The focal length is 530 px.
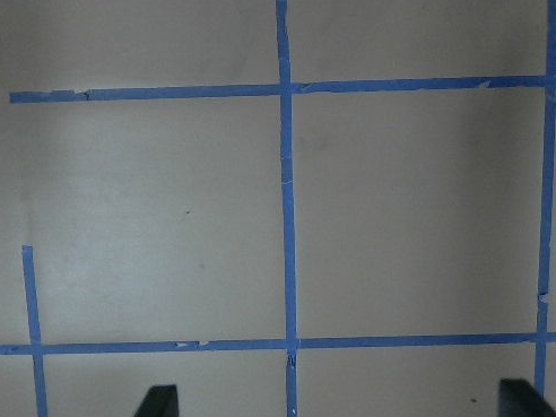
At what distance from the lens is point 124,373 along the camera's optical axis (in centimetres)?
51.8

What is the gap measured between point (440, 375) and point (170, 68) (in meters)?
0.385

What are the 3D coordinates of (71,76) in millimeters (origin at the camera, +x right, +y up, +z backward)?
(-186, 119, -480)

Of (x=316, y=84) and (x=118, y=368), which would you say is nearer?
(x=316, y=84)

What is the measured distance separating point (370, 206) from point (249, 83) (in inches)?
6.20

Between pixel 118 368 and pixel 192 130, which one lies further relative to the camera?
pixel 118 368

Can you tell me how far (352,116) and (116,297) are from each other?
27.9cm

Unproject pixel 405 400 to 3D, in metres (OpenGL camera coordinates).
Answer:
(0.124, -0.187, -0.510)

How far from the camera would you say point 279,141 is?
480 mm

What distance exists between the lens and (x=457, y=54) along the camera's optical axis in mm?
461

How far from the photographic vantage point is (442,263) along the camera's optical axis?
489 mm

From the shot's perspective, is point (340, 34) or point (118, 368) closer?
point (340, 34)

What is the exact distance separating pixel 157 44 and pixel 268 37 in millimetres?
99

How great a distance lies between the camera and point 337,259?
49.3cm

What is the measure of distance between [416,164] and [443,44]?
0.108m

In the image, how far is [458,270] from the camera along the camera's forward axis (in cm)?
48.9

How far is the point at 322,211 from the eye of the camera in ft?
1.598

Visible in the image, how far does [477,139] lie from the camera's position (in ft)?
1.546

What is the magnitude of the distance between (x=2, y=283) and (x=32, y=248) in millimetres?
46

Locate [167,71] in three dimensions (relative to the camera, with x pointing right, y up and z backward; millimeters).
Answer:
(-99, 123, -475)

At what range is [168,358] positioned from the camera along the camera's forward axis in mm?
514
